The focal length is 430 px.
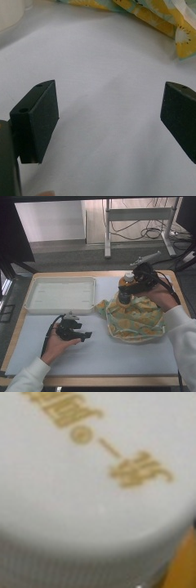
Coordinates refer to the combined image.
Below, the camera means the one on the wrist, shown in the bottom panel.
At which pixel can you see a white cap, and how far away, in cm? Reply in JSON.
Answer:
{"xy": [80, 460], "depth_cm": 5.3}

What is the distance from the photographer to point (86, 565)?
0.165 ft

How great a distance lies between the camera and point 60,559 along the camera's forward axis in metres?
0.049

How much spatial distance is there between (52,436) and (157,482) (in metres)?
0.014

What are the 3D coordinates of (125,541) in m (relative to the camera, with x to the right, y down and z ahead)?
(0.003, 0.006, 0.050)

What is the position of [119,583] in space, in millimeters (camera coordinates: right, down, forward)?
(3, 12, 57)

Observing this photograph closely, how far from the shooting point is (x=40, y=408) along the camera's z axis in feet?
0.186

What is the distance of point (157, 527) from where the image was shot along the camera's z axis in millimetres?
51

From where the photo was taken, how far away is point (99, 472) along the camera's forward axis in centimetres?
5.3

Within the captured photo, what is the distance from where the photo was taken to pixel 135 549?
0.164 ft

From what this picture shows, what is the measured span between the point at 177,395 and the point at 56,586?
3.0 centimetres

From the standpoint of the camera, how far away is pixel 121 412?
58mm

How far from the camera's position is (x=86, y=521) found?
4.9 cm
